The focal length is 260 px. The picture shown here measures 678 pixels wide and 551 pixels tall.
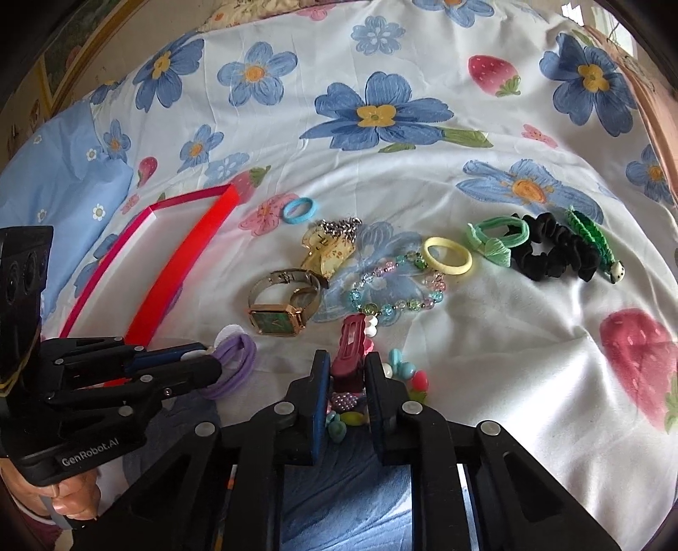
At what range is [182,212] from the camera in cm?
32.3

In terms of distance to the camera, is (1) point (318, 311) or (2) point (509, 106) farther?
(2) point (509, 106)

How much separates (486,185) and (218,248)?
29.3 centimetres

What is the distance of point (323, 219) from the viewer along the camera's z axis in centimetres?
24.7

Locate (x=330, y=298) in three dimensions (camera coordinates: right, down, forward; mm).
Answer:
(-9, 6, 182)

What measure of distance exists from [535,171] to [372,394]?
32.4cm

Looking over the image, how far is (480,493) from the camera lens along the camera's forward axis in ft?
0.154

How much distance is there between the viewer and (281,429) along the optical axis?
2.71 inches

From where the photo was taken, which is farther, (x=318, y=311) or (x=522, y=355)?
(x=318, y=311)

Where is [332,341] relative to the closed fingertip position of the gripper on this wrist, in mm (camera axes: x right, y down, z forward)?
(-8, -6, 26)

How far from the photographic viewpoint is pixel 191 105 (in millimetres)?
421

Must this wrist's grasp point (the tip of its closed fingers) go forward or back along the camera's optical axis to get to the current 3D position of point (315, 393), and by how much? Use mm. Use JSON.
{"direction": "back", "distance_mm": 44}

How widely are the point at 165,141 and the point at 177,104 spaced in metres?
0.112

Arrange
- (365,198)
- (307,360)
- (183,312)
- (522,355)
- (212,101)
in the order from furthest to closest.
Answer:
(212,101), (365,198), (183,312), (307,360), (522,355)

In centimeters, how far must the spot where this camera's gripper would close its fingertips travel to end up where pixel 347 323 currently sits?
2.7

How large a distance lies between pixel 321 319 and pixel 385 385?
86 mm

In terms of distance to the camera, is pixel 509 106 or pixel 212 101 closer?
pixel 509 106

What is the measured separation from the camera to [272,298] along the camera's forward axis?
0.632 feet

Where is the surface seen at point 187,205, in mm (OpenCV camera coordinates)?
(-231, -125, 320)

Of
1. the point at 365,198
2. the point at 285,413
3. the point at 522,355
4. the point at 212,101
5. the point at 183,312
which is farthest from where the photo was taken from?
the point at 212,101

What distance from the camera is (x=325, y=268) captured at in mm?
193

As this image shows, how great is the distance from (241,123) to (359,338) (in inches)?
22.01

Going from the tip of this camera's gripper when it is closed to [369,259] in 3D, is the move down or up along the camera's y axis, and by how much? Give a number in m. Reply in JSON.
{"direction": "up", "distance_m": 0.060}

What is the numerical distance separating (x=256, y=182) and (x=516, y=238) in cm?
34.5

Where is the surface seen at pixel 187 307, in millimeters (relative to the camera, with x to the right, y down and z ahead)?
(-138, 15, 201)

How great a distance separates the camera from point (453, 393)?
0.366 feet

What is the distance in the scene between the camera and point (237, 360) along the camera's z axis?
136mm
